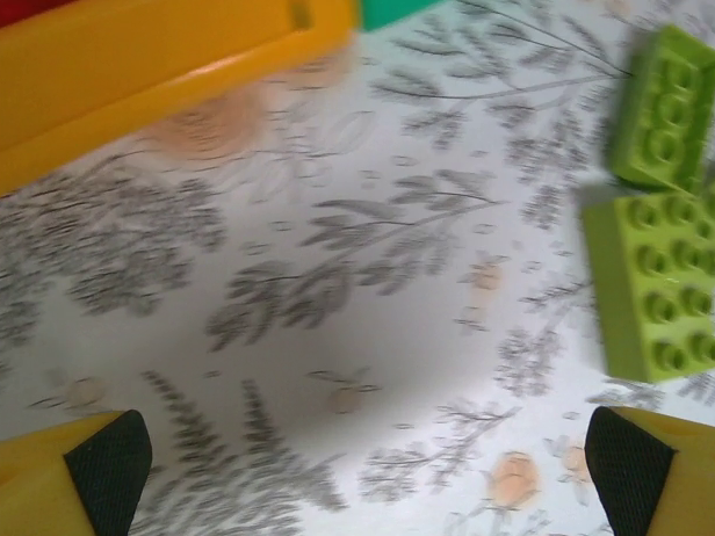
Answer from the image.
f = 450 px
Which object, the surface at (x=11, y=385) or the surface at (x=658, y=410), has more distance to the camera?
surface at (x=658, y=410)
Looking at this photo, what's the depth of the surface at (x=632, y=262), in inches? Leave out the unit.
6.0
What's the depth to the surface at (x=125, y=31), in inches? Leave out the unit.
3.9
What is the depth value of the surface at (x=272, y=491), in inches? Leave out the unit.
5.3
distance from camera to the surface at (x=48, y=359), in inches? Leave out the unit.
4.8
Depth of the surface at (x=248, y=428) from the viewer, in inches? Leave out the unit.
5.3
